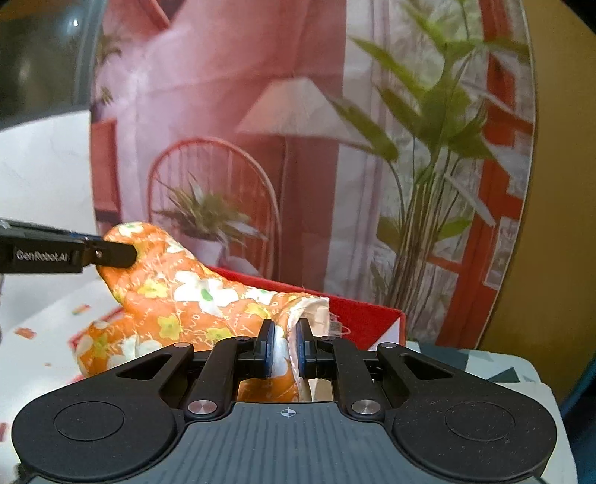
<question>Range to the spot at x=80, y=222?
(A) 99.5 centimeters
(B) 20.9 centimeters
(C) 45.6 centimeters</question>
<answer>(A) 99.5 centimeters</answer>
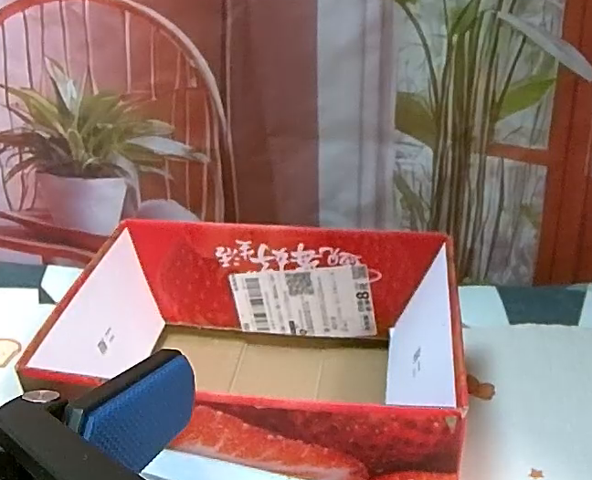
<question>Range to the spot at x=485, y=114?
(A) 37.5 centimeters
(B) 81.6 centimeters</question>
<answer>(B) 81.6 centimeters</answer>
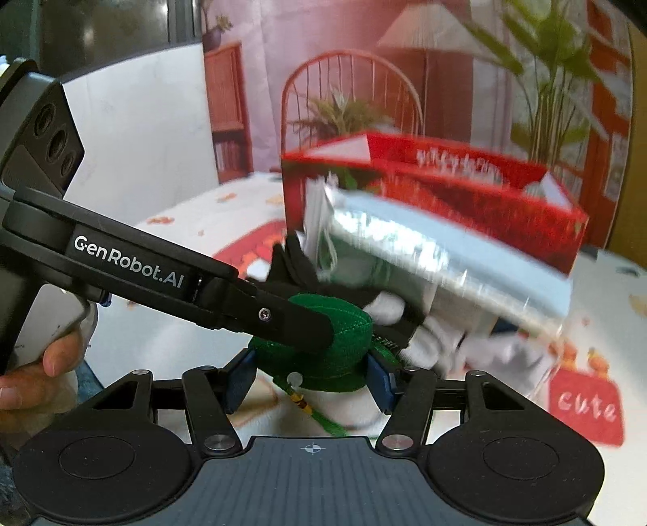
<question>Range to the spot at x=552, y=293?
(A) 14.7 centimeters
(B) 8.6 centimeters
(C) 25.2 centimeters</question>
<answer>(A) 14.7 centimeters</answer>
